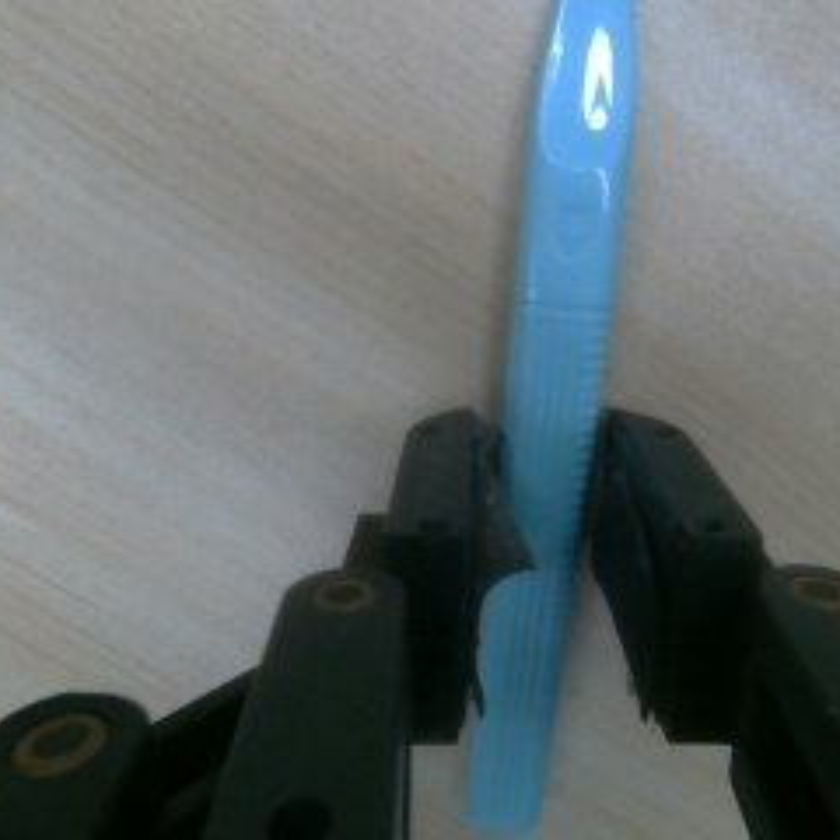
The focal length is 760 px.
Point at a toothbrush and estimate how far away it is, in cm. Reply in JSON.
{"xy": [579, 229], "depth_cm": 10.4}
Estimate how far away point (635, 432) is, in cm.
9.2
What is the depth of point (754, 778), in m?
0.069
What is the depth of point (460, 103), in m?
0.103
